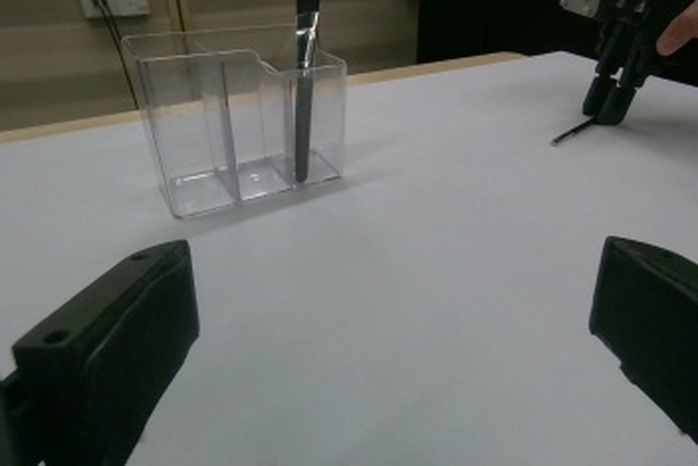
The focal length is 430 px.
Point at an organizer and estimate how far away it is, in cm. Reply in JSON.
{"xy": [219, 80], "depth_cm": 24.1}
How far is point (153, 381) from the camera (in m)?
0.074
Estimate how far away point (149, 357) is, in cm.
7.3
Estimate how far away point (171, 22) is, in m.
1.327
